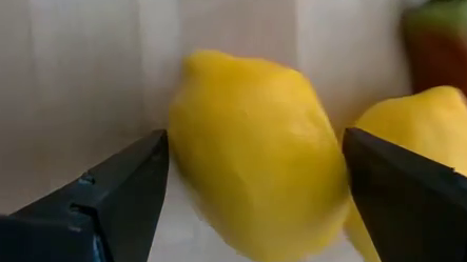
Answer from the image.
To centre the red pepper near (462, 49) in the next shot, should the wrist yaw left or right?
right

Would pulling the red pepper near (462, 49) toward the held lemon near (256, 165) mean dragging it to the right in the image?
no

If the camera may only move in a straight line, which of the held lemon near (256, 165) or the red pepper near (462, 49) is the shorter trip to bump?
the held lemon

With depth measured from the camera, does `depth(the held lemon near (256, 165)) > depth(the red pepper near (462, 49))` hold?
no

